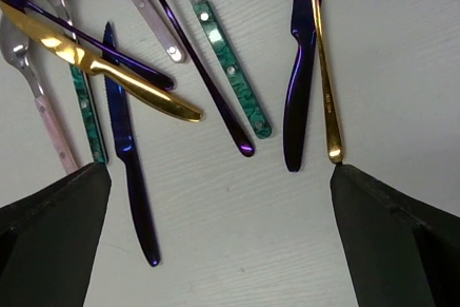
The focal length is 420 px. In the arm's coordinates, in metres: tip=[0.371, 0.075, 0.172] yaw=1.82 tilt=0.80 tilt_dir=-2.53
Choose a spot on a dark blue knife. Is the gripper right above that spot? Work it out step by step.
Dark blue knife: pixel (297, 104)
Where the gripper would land: (299, 117)
Error right in the image: about -0.002 m
Error up in the image: about 0.009 m
Image right, in the arm's axes = (cos(yaw), sin(yaw)) = (cos(1.82), sin(1.82)) = (-0.247, 0.969)
Image up, in the arm's axes = (-sin(yaw), cos(yaw)) = (-0.969, -0.247)
Move = error right * image right + error up * image up = -0.002 * (-0.247, 0.969) + 0.009 * (-0.969, -0.247) = (-0.008, -0.004) m
New position = tip + move = (0.371, 0.075) + (-0.008, -0.004) = (0.363, 0.071) m
Distance to move = sqrt((-0.008)^2 + (-0.004)^2) = 0.009 m
Lined up (within 0.02 m)? 0.009 < 0.02, so yes
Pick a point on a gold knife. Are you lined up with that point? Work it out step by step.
Gold knife: pixel (163, 100)
Where the gripper would land: (299, 117)
Error right in the image: about -0.110 m
Error up in the image: about 0.010 m
Image right, in the arm's axes = (cos(yaw), sin(yaw)) = (cos(1.82), sin(1.82)) = (-0.247, 0.969)
Image up, in the arm's axes = (-sin(yaw), cos(yaw)) = (-0.969, -0.247)
Move = error right * image right + error up * image up = -0.110 * (-0.247, 0.969) + 0.010 * (-0.969, -0.247) = (0.017, -0.109) m
New position = tip + move = (0.371, 0.075) + (0.017, -0.109) = (0.388, -0.034) m
Distance to move = sqrt(0.017^2 + (-0.109)^2) = 0.110 m
Lined up (within 0.02 m)? 0.110 >= 0.02, so no
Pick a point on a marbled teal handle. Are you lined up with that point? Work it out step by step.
Marbled teal handle: pixel (222, 48)
Where the gripper would land: (299, 117)
Error right in the image: about -0.058 m
Error up in the image: about 0.051 m
Image right, in the arm's axes = (cos(yaw), sin(yaw)) = (cos(1.82), sin(1.82)) = (-0.247, 0.969)
Image up, in the arm's axes = (-sin(yaw), cos(yaw)) = (-0.969, -0.247)
Move = error right * image right + error up * image up = -0.058 * (-0.247, 0.969) + 0.051 * (-0.969, -0.247) = (-0.035, -0.069) m
New position = tip + move = (0.371, 0.075) + (-0.035, -0.069) = (0.336, 0.006) m
Distance to move = sqrt((-0.035)^2 + (-0.069)^2) = 0.077 m
Lined up (within 0.02 m)? 0.077 >= 0.02, so no
